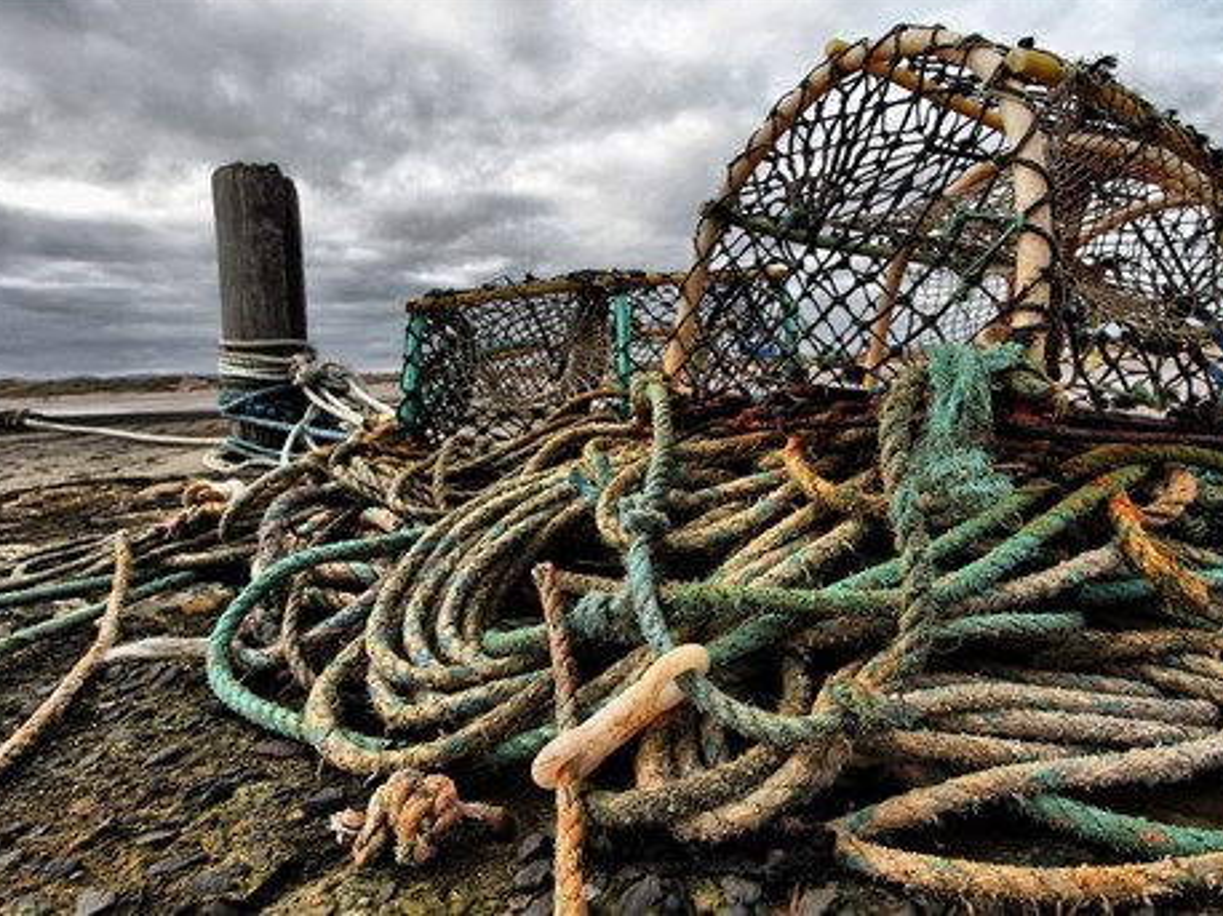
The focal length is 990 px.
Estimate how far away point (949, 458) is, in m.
0.976
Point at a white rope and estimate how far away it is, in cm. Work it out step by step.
Pixel: (113, 433)
Edges: (12, 420), (220, 444)
Size in the image = sqrt((220 - 12)^2 + (444 - 420)^2) = 209 px
True size ≈ 61.1 cm
Distance = focal length * true size / size in the image = 990 * 61.1 / 209 = 289.4 cm
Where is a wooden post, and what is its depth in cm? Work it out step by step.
Pixel: (260, 281)
Edges: (255, 166), (268, 447)
Size in the image = sqrt((268 - 255)^2 + (447 - 166)^2) = 281 px
True size ≈ 63.8 cm
Distance = focal length * true size / size in the image = 990 * 63.8 / 281 = 224.8 cm
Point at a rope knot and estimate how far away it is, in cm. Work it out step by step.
Pixel: (412, 818)
Edges: (335, 834), (500, 807)
Size in the image = sqrt((500 - 335)^2 + (834 - 807)^2) = 167 px
True size ≈ 15.0 cm
Distance = focal length * true size / size in the image = 990 * 15.0 / 167 = 88.9 cm
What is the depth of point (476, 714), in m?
0.984
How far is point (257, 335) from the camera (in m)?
2.262
